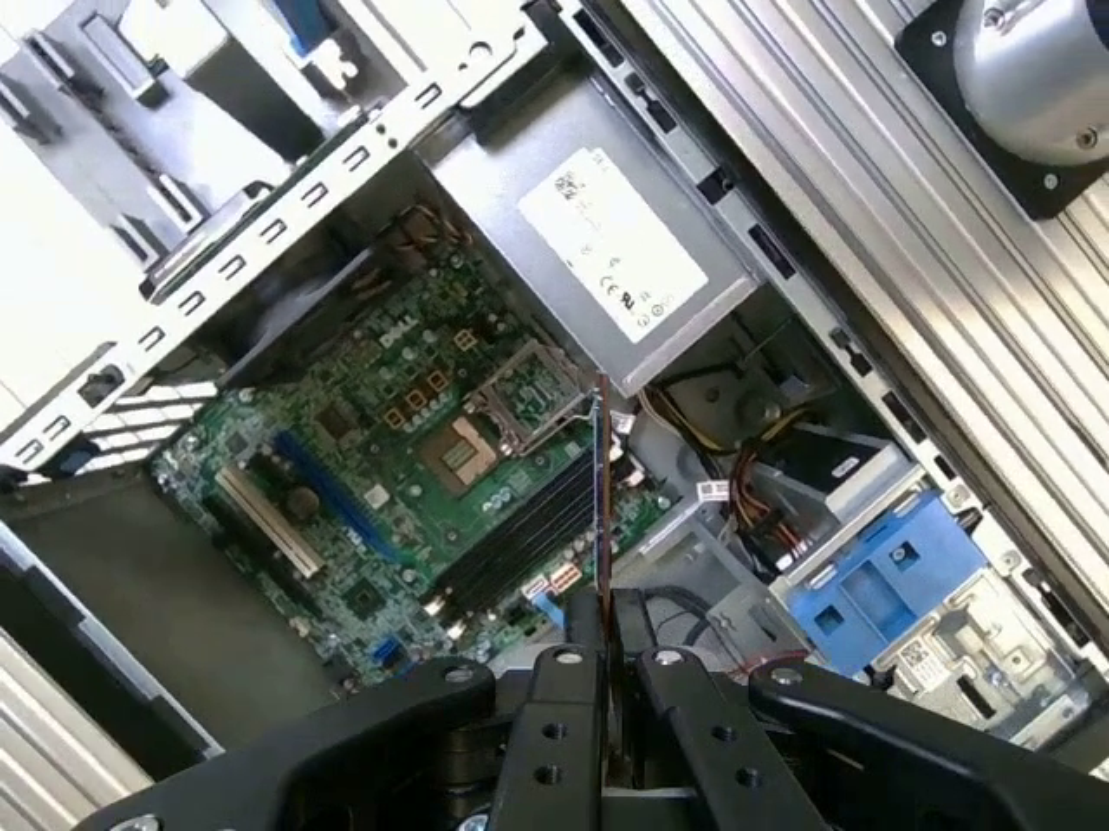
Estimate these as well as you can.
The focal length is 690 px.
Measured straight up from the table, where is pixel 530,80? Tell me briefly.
Pixel 530,80 is 15.9 cm above the table.
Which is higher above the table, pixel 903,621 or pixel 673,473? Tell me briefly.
Of pixel 903,621 and pixel 673,473, pixel 903,621 is higher.
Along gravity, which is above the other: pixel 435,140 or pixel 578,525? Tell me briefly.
Of pixel 435,140 and pixel 578,525, pixel 435,140 is higher.
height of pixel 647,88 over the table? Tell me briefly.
Pixel 647,88 is 16.4 cm above the table.
